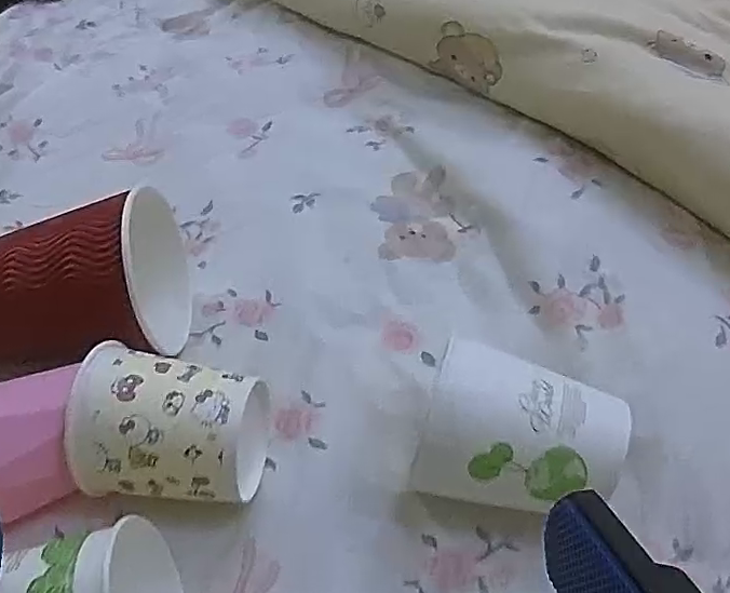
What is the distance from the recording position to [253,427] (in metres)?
0.266

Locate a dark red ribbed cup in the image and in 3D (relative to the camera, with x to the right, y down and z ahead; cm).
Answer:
(62, 282), at (-13.9, -0.7, 28.5)

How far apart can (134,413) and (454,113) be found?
1.003 feet

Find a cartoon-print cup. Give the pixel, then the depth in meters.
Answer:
[170, 422], 0.245 meters

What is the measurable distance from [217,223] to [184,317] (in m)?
0.082

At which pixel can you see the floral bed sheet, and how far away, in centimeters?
(407, 194), 41.0 centimeters

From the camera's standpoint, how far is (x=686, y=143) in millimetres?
339

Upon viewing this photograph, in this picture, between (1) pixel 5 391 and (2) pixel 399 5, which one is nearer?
(1) pixel 5 391

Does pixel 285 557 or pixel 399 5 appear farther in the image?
pixel 399 5

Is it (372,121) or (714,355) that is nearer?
(714,355)

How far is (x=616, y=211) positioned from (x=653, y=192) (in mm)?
34

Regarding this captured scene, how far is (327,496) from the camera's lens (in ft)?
0.921

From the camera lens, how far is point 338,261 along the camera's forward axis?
1.240 feet

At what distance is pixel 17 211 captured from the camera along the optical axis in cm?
41.5

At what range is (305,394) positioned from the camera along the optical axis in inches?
12.51

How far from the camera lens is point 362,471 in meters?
0.290

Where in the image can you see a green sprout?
(557, 471)

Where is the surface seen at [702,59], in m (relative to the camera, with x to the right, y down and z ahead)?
(0.223, -0.151, 0.373)

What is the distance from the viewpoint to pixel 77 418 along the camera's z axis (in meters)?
0.242

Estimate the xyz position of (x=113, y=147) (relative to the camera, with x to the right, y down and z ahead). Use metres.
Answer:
(-0.182, -0.111, 0.456)

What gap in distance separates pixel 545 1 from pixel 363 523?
35.3 centimetres
